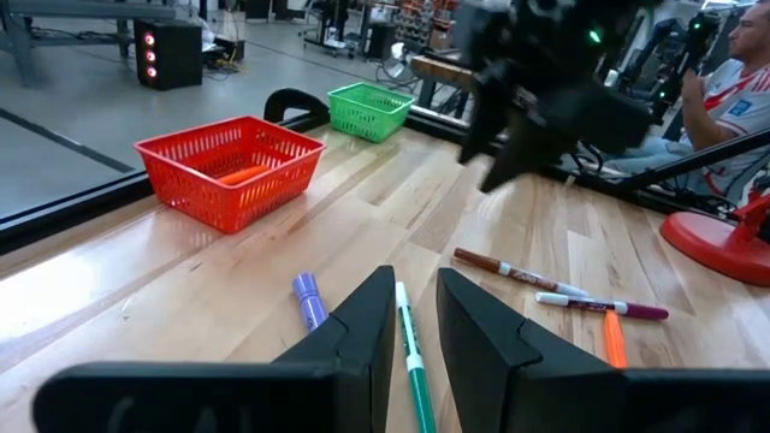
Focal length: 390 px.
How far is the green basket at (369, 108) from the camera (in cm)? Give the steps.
Real size ≈ 13.1 cm
Edges: (330, 100), (403, 122)
Size in pixels = √((403 − 330)² + (122 − 100)²) = 76 px
Depth = focal length × real size / size in pixels = 390 × 13.1 / 76 = 67.2 cm
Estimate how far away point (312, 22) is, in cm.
571.5
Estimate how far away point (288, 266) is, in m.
0.332
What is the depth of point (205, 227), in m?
0.351
